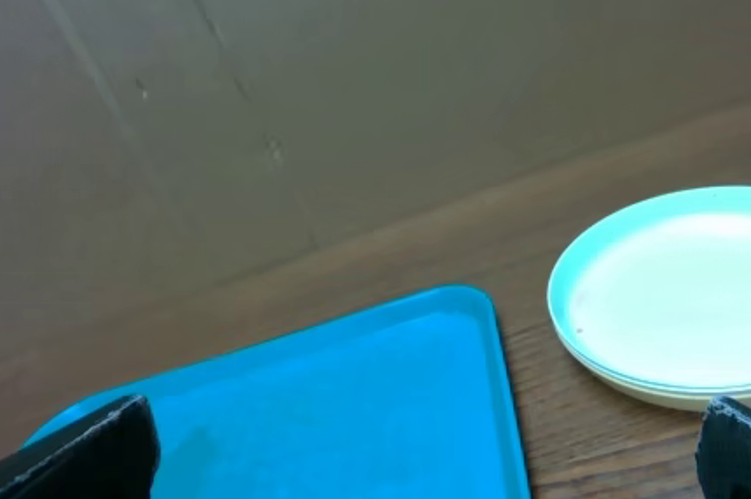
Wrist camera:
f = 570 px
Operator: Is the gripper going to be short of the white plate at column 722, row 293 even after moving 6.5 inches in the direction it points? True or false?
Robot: true
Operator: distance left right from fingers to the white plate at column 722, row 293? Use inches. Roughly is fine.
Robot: right: 7
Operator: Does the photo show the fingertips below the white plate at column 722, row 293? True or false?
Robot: true
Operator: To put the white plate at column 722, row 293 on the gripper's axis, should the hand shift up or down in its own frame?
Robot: down
